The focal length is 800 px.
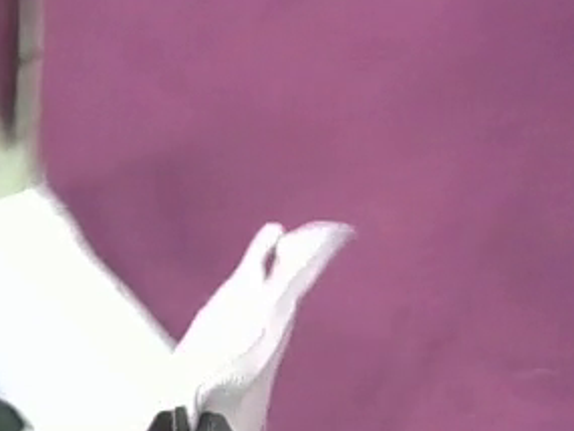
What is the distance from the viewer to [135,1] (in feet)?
1.291

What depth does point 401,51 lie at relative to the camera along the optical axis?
0.914 feet

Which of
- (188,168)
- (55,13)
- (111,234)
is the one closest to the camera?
(188,168)

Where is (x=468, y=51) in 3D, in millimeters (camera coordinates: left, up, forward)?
(-55, 49, 259)

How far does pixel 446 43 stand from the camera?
0.264 meters

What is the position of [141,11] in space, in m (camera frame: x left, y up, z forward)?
(0.070, 0.097, 0.391)

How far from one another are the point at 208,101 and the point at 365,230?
0.346ft

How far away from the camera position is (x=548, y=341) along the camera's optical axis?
0.865 feet

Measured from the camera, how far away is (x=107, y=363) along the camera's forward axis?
580mm

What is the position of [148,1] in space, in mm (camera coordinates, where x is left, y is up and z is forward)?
(66, 100, 386)

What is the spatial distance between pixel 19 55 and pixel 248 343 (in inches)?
15.80

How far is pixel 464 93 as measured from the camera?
0.866ft

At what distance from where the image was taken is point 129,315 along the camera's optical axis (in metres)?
0.519

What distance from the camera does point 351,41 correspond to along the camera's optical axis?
294 millimetres

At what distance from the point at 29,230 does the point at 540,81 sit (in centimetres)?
47.2

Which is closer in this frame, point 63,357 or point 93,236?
point 93,236

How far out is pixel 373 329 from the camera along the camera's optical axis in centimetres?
32.9

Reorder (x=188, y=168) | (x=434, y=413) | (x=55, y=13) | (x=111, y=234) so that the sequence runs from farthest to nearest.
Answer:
(x=111, y=234) → (x=55, y=13) → (x=188, y=168) → (x=434, y=413)

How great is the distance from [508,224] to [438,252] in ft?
0.109

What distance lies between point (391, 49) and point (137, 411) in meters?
0.375

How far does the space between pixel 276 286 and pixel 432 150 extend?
0.448 ft

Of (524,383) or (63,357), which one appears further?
(63,357)

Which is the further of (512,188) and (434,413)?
(434,413)
